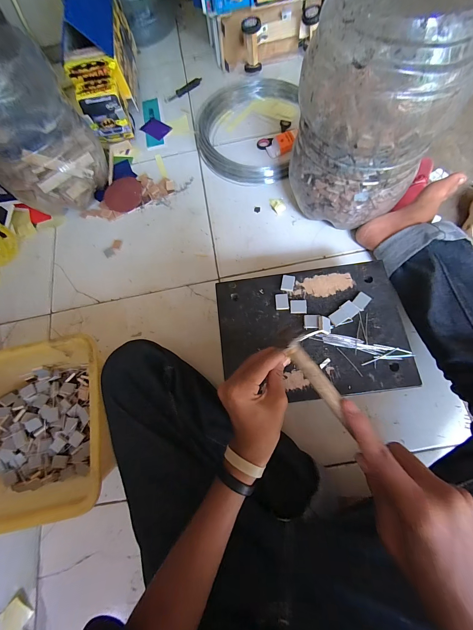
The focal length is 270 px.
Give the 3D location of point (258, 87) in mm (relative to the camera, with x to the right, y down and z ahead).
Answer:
(56, -586, 685)

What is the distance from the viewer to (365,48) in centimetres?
31.3

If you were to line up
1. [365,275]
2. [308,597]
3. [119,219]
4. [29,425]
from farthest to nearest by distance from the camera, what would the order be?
1. [119,219]
2. [29,425]
3. [365,275]
4. [308,597]

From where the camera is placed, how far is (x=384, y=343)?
1.285 ft

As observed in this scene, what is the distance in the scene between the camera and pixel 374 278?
0.426 metres

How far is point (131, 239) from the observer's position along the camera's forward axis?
651 millimetres

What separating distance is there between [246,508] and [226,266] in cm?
44.2

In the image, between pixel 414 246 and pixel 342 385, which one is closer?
pixel 342 385

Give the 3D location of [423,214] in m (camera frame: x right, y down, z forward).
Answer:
(0.372, -0.200, 0.528)

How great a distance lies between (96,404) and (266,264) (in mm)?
421

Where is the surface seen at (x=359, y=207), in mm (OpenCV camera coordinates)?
(233, -204, 505)

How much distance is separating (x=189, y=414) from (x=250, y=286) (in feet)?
0.739

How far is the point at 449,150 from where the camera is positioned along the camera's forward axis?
2.647 ft

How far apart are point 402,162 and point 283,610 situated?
624 mm

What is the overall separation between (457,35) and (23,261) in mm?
862

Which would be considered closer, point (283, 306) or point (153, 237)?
point (283, 306)

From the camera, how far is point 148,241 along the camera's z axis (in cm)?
64.5

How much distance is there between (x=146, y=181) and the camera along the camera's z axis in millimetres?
678

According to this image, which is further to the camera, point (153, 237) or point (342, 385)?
point (153, 237)

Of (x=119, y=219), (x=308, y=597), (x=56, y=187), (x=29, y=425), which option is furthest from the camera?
(x=119, y=219)

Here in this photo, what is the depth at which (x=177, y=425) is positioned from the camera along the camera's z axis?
39.8 centimetres

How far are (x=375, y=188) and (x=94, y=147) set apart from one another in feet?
2.015

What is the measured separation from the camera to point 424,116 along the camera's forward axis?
34.6 centimetres
